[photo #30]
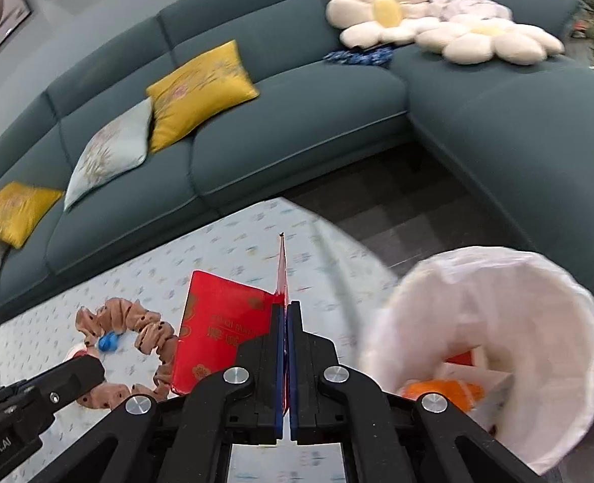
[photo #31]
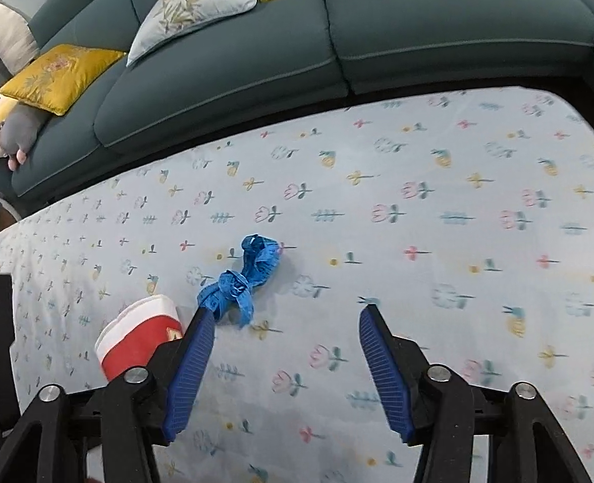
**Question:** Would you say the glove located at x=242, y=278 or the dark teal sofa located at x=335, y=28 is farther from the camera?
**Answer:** The dark teal sofa.

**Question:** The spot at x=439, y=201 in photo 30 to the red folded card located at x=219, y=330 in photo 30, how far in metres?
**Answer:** 1.019 meters.

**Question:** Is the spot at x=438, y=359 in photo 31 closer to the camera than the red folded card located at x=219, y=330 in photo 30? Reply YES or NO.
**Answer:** NO.

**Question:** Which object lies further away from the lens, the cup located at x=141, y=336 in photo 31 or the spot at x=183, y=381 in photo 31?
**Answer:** The cup located at x=141, y=336 in photo 31.

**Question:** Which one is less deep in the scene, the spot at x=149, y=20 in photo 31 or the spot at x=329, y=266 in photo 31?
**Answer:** The spot at x=329, y=266 in photo 31.

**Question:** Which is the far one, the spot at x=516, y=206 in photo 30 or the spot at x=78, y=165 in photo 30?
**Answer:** The spot at x=78, y=165 in photo 30.

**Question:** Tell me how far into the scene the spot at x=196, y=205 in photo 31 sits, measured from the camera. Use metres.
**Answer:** 0.294 meters.

